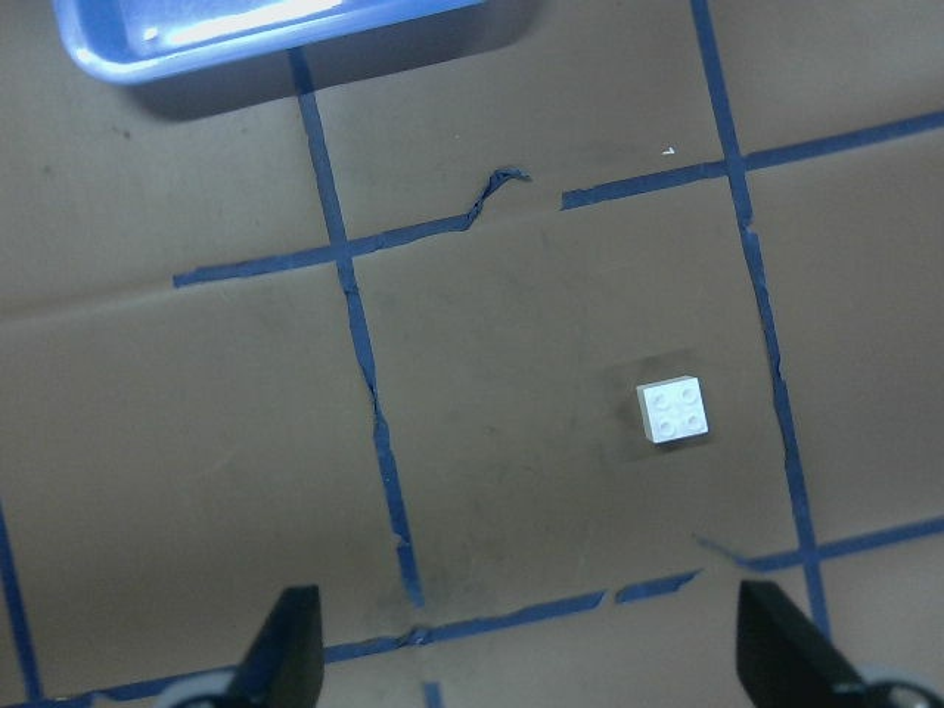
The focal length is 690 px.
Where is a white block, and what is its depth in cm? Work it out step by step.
Position in the image: (673, 409)
Opposite edges: (641, 416), (702, 403)
Size in the image = sqrt((702 - 641)**2 + (416 - 403)**2) = 62 px
Physical size ~ 3.5 cm
Distance = focal length * physical size / size in the image = 690 * 3.5 / 62 = 39.0 cm
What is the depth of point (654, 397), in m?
0.389
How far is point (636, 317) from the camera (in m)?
0.409
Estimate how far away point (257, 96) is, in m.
0.406
